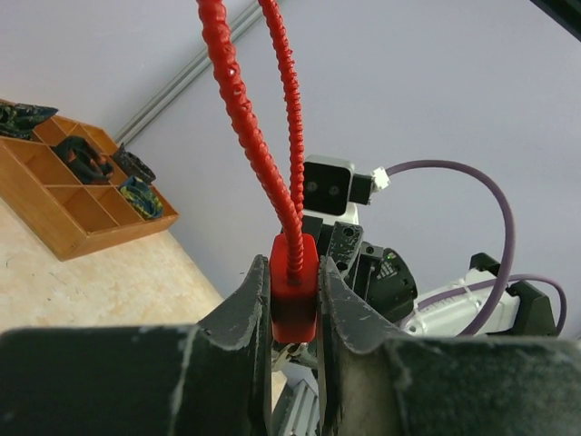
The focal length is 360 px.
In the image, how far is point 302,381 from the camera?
793 millimetres

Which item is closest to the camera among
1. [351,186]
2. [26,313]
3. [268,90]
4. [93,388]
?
[93,388]

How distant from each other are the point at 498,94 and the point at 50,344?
0.918 m

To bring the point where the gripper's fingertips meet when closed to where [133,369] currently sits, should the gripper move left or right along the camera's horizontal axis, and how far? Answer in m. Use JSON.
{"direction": "left", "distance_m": 0.016}

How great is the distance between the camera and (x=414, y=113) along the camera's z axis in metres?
0.794

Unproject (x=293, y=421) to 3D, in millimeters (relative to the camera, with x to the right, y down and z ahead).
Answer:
(-3, 366, 637)

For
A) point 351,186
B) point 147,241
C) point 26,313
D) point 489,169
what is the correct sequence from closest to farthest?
1. point 351,186
2. point 26,313
3. point 147,241
4. point 489,169

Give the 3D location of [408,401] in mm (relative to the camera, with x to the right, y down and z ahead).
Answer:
(12, 19, 37)

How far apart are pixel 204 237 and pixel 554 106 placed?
2.718ft

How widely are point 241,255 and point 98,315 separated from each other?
1.361ft

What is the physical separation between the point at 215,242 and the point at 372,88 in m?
0.512

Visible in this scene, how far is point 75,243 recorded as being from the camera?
1.473ft

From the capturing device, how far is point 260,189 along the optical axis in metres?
0.835

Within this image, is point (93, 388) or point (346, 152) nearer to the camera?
point (93, 388)

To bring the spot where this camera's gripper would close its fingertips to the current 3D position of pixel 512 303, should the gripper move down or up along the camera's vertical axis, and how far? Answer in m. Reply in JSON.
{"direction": "down", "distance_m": 0.075}

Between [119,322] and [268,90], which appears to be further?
[268,90]

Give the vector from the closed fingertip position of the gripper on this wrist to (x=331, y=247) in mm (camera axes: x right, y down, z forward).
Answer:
(24, 1, 94)

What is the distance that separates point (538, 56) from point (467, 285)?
64.6cm

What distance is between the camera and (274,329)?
127 millimetres

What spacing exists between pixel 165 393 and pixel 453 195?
0.824 meters

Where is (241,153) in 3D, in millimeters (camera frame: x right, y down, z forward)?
(-127, -156, 846)

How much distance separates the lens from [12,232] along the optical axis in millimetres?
420

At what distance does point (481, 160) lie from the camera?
769 millimetres

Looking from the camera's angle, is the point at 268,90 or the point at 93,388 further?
the point at 268,90

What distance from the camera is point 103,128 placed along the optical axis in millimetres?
828

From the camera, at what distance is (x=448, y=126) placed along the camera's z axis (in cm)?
78.2

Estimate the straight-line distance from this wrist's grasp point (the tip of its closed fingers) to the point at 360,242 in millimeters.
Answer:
113
